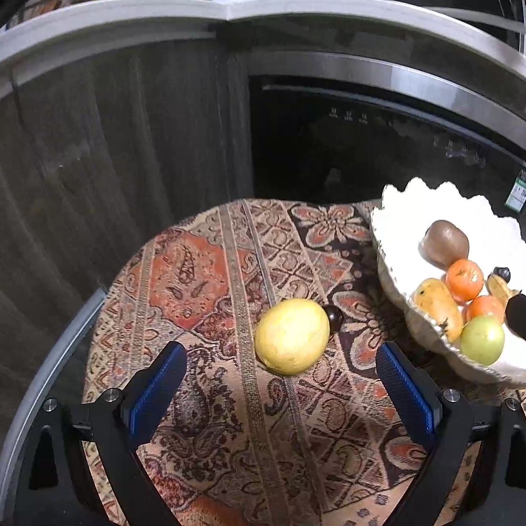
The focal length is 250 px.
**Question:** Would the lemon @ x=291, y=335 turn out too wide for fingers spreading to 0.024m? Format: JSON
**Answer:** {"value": true}

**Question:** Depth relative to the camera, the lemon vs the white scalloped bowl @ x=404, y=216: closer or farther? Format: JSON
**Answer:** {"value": "closer"}

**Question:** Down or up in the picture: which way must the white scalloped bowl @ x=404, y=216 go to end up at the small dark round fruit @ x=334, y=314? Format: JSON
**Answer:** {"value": "down"}

